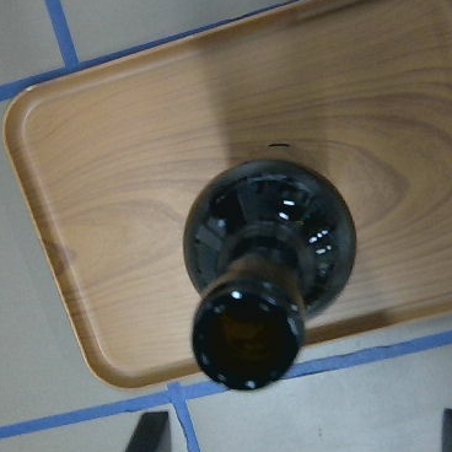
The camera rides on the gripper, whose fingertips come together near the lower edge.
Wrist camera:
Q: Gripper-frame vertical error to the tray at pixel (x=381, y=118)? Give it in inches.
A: It's 4.2 in up in the gripper's frame.
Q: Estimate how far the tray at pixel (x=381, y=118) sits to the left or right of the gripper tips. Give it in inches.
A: I'd say 2.6 in to the right.
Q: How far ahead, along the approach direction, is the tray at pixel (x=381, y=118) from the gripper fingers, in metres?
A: The tray at pixel (x=381, y=118) is 0.221 m ahead.
